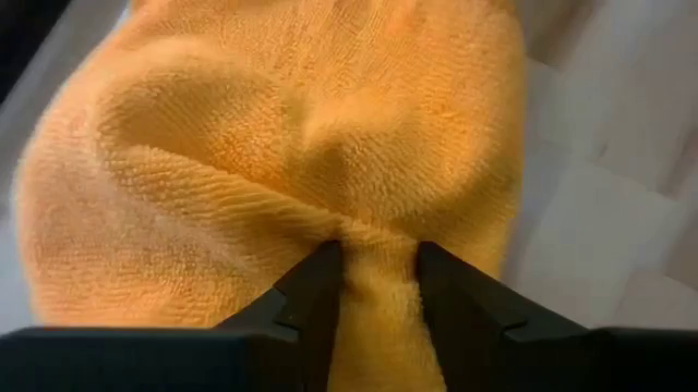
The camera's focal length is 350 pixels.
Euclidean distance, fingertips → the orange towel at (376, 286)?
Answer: roughly 0.012 metres
